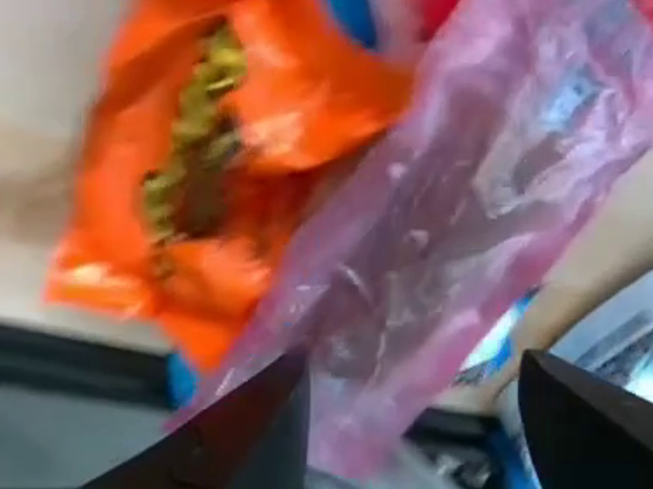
Measure the sideways offset of the orange packet at pixel 203,174 from the jaws. Answer in centimeters. Round it. left by 4 cm
In the wrist cam, what up/down offset separates the end effector's pointing axis from the pink packet at pixel 497,260? Answer in centimeters. Round it. up by 2 cm
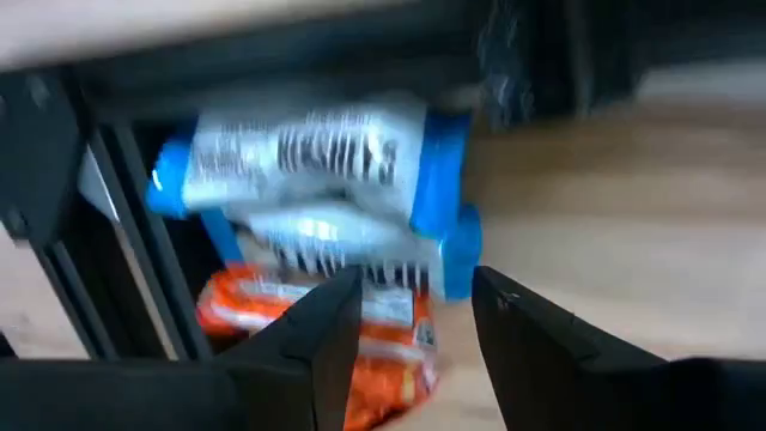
Measure the sideways offset of the orange packet at pixel 381,337 from the jaws. Answer in centimeters. Round it. left by 1 cm
In the wrist cam, what up/down offset separates the end effector's pointing axis from the orange packet at pixel 381,337? Answer in centimeters. Round it. down by 2 cm
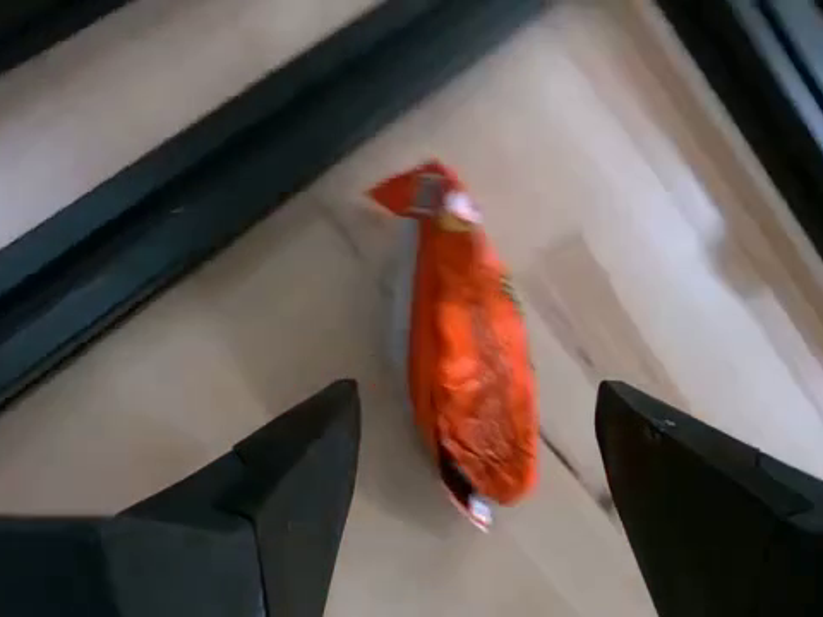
Measure the sideways offset of the black rail from the jaws. Answer in centimeters. Round it. left by 6 cm
In the wrist cam, what up/down offset separates the end effector's pointing axis from the black rail? Answer in centimeters. Round it. up by 5 cm
